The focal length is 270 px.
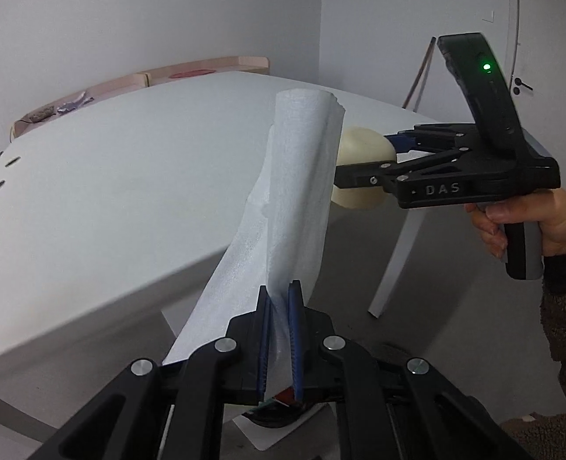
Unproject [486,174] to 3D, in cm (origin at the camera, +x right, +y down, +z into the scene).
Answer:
(13.4, -3.5, 13.8)

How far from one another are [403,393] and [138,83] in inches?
64.93

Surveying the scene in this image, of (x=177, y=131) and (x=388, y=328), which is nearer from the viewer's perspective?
(x=177, y=131)

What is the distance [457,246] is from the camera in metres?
1.341

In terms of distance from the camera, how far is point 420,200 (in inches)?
6.79

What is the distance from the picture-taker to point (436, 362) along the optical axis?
32.47 inches

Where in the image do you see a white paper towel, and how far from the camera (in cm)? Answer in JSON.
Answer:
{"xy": [298, 177], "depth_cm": 13.3}

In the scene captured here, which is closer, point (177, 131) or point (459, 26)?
point (177, 131)

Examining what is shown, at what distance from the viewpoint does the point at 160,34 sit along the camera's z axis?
1.288 m

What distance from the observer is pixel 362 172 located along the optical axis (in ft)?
0.692

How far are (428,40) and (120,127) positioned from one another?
6.486 ft

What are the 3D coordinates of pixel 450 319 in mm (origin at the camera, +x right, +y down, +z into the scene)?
(733, 395, 973)

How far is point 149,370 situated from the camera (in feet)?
0.222

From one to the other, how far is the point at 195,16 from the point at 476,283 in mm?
2371

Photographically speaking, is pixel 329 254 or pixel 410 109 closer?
pixel 329 254

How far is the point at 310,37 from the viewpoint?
1.989 meters

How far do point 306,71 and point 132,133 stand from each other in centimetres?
220.1

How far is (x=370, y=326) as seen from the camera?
0.973 metres
